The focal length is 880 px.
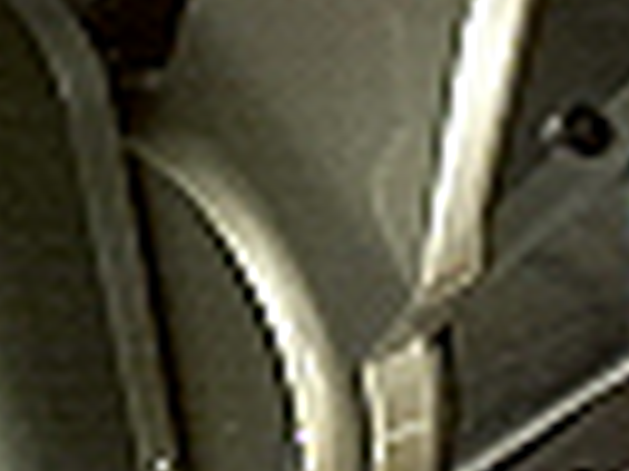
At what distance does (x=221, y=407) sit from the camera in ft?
0.66

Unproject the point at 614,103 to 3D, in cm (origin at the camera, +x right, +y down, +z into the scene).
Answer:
(4.4, -1.9, 14.0)

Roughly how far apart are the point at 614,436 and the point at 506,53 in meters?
0.31

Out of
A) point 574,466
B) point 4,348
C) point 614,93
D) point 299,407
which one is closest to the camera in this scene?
point 614,93

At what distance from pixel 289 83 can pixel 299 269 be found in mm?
35

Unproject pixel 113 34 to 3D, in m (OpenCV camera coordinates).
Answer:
(-0.058, -0.057, 0.252)

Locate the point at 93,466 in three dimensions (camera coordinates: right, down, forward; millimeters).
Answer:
(-57, 59, 217)

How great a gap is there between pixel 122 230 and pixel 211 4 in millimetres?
52

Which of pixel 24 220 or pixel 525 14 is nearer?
pixel 525 14

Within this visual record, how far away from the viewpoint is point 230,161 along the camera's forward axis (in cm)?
17.8

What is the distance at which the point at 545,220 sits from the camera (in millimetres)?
155

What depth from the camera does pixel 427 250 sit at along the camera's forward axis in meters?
0.15

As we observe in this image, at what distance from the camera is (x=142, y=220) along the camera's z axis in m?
0.20

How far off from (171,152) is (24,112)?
3.3 centimetres

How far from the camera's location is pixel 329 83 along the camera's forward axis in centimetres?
15.7

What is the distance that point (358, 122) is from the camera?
0.15 meters

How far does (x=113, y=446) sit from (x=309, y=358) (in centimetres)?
6.7

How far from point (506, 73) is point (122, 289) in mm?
95

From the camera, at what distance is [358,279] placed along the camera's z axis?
0.16m

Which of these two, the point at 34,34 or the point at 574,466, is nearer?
the point at 34,34

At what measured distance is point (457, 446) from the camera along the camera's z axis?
7.54 inches

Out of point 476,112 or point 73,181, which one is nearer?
point 476,112

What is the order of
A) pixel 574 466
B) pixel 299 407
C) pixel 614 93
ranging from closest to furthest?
1. pixel 614 93
2. pixel 299 407
3. pixel 574 466
